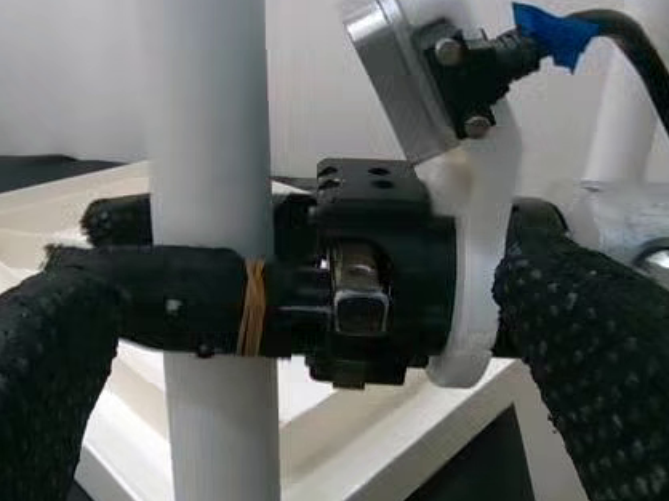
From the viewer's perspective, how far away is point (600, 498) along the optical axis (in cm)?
8.0

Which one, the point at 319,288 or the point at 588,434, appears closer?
the point at 588,434

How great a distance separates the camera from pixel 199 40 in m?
0.139

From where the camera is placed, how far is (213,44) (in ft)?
0.460

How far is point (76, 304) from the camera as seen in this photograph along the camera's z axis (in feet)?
0.270

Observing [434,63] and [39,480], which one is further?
[434,63]

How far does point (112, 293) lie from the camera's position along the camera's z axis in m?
0.095

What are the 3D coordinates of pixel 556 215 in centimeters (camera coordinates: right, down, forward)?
(6.3, -1.0, 19.4)

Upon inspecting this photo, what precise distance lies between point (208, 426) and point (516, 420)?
0.783 feet

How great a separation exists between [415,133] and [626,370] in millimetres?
90

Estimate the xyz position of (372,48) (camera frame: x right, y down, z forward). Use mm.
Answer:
(8, -44, 142)

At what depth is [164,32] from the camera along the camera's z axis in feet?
0.456

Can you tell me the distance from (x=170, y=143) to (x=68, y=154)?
63.3 centimetres

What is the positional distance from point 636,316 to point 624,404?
0.033ft

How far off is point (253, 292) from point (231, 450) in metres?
0.058

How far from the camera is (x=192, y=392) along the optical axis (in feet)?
0.570

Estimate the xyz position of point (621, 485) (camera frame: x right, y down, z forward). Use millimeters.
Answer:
(31, 26, 75)

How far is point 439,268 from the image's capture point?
0.538 feet

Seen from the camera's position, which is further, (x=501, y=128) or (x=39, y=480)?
(x=501, y=128)

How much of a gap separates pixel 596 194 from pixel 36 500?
174 millimetres

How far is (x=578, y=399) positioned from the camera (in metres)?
0.084
